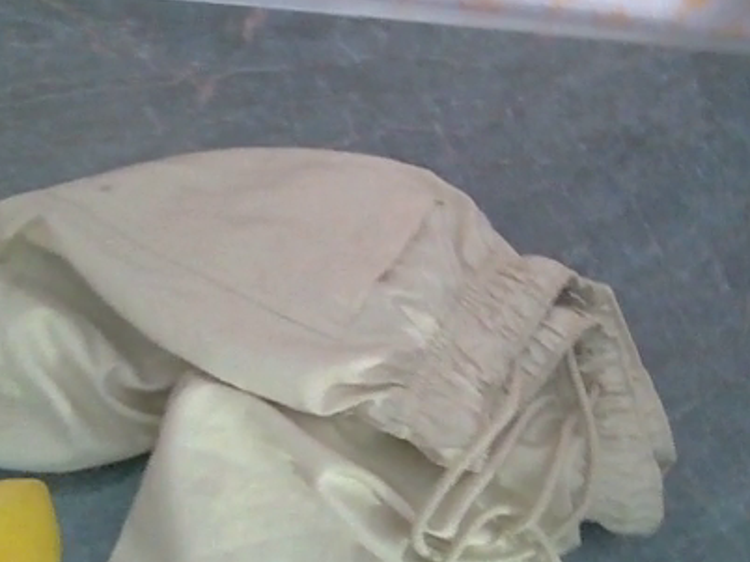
I want to add a text label beside the white drawstring on its side away from the gripper. Should it go to the left or right of the white drawstring? Format: JSON
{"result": "right"}
Nudging the white drawstring so it sits nearer the image's vertical centre line means moving it which way, left or right? Format: JSON
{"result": "left"}
